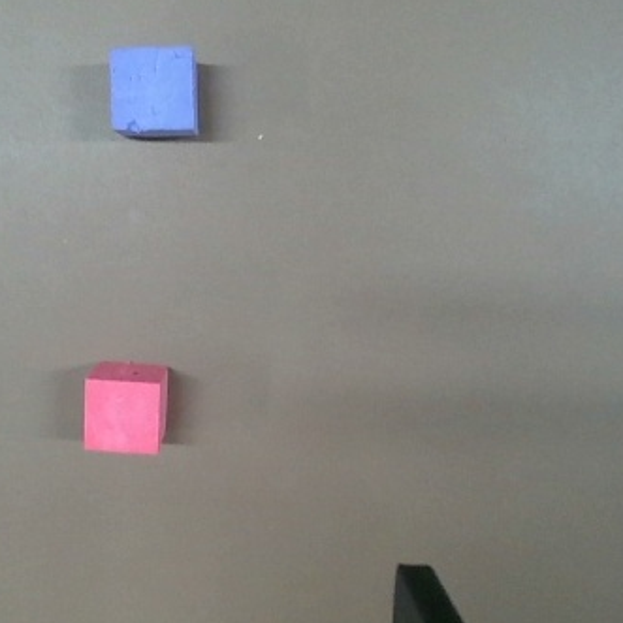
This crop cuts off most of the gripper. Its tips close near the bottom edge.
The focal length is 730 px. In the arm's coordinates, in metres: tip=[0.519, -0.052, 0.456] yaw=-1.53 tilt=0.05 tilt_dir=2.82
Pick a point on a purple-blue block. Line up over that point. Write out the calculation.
Purple-blue block: at (155, 85)
Going straight down, the gripper lands at: (225, 327)
Gap right in the image ≈ -0.046 m
Gap up in the image ≈ 0.188 m
Image right, in the arm's axes = (cos(yaw), sin(yaw)) = (cos(-1.53), sin(-1.53)) = (0.041, -0.999)
Image up, in the arm's axes = (-sin(yaw), cos(yaw)) = (0.999, 0.041)
Move = gap right · image right + gap up · image up = -0.046 · (0.041, -0.999) + 0.188 · (0.999, 0.041) = (0.186, 0.054) m
Target = tip + move = (0.519, -0.052) + (0.186, 0.054) = (0.705, 0.002) m
Length of the move = √(0.186² + 0.054²) = 0.194 m
Lined up before moving (within 0.02 m)? 0.194 ≥ 0.02, so no
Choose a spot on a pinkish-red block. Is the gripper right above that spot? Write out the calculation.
Pinkish-red block: at (127, 392)
Going straight down, the gripper lands at: (225, 327)
Gap right in the image ≈ -0.076 m
Gap up in the image ≈ -0.042 m
Image right, in the arm's axes = (cos(yaw), sin(yaw)) = (cos(-1.53), sin(-1.53)) = (0.041, -0.999)
Image up, in the arm's axes = (-sin(yaw), cos(yaw)) = (0.999, 0.041)
Move = gap right · image right + gap up · image up = -0.076 · (0.041, -0.999) + (-0.042) · (0.999, 0.041) = (-0.045, 0.074) m
Target = tip + move = (0.519, -0.052) + (-0.045, 0.074) = (0.474, 0.022) m
Length of the move = √((-0.045)² + 0.074²) = 0.087 m
Lined up (within 0.02 m)? 0.087 ≥ 0.02, so no
